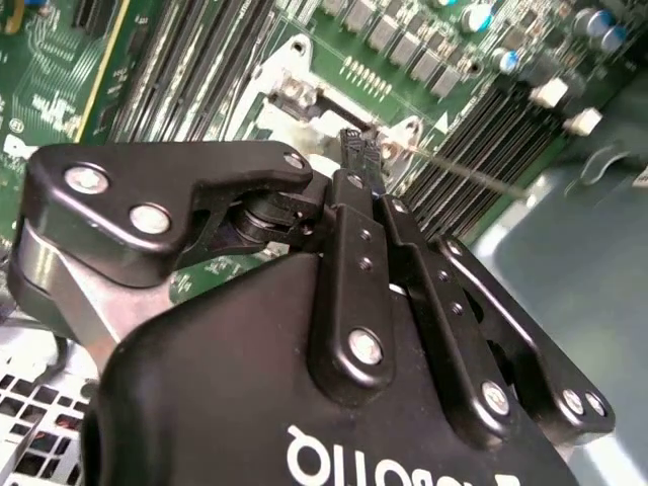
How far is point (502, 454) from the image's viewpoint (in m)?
0.073

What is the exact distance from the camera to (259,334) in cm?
6.9

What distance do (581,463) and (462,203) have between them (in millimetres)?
108

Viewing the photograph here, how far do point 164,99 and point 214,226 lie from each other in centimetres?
8.2

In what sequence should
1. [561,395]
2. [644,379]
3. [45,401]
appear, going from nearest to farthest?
[561,395] → [644,379] → [45,401]

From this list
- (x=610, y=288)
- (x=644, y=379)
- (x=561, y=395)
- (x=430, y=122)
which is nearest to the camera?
(x=561, y=395)

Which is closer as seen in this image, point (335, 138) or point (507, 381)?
point (507, 381)

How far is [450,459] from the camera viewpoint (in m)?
0.067

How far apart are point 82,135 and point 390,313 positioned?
0.120 m

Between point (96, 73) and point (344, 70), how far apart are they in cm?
9.6

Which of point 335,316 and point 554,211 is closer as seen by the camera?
point 335,316

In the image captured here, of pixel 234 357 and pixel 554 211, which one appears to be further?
pixel 554 211

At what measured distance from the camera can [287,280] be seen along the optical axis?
0.083m

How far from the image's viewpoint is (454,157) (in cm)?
17.4

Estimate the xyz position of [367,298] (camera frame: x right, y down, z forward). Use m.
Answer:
(0.009, 0.011, 0.080)

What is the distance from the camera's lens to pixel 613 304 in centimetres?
13.1

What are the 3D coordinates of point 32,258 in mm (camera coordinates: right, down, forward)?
(-53, 3, 73)

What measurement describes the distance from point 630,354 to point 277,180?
11.7 centimetres

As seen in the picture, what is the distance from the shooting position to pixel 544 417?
0.290 feet

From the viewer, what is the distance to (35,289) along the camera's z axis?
77 mm

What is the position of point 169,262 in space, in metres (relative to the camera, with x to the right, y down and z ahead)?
(-0.028, 0.004, 0.074)

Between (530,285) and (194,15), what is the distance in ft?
0.544

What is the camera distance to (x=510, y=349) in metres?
0.105
